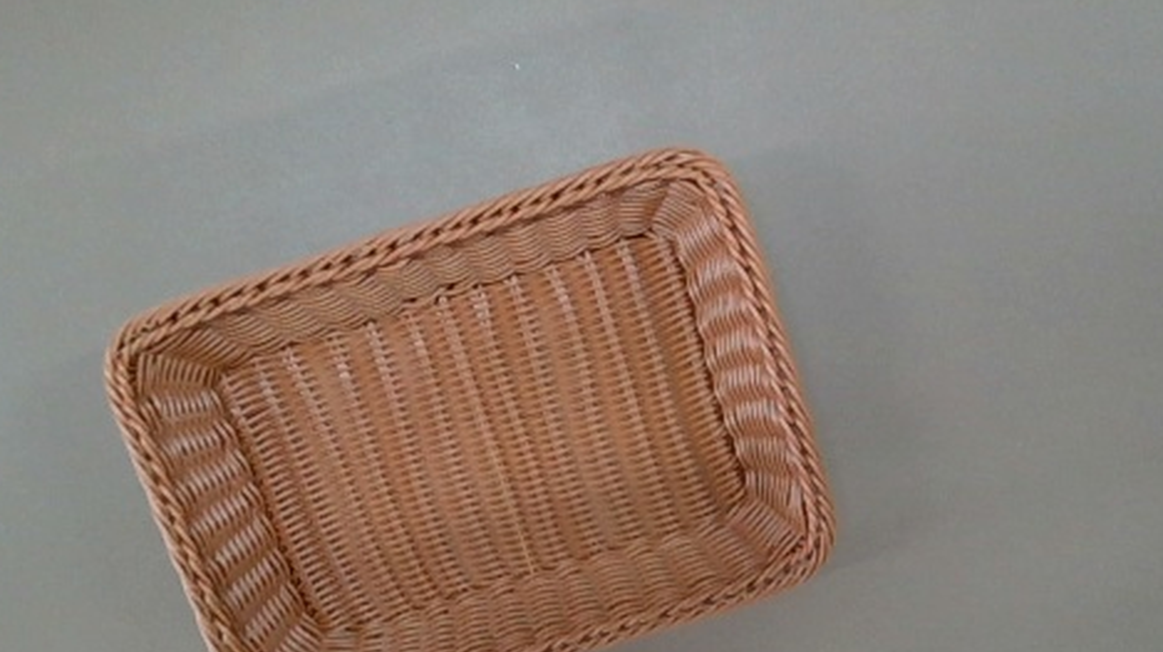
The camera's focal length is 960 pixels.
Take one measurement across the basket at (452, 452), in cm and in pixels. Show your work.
Real span ~ 33.8 cm
Edges: (166, 544), (788, 348)
Span in pixels = sqrt((788 - 166)**2 + (544 - 348)**2) = 652 px
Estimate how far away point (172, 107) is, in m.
0.529
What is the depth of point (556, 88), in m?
0.537
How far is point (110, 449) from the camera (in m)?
0.557
